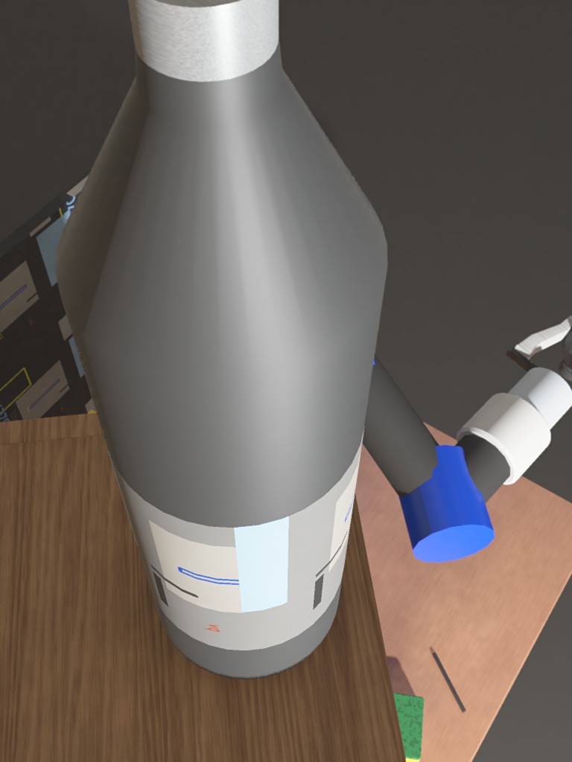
Question: distance between the spot at pixel 188,135 and the spot at pixel 558,423 (inches)?
Answer: Measured point to point, the spot at pixel 188,135 and the spot at pixel 558,423 are 85.3 inches apart.

Question: Give me the direct distance from the spot at pixel 466,174 to the bottle @ 227,333. I need it in inches.
Answer: The spot at pixel 466,174 and the bottle @ 227,333 are 106.2 inches apart.

Question: Tell me how far into the scene the bottle @ 227,333 sits, measured from the camera. I need it in inches.
Answer: The image puts the bottle @ 227,333 at a depth of 8.0 inches.

Question: Would the spot at pixel 167,309 be more than 13 inches from the camera in this shot? Write 1 for yes and 0 for no.
Answer: 0

Question: What's the depth of the spot at pixel 558,423 in this frame (inches)?
Answer: In this image, the depth of the spot at pixel 558,423 is roughly 87.6 inches.

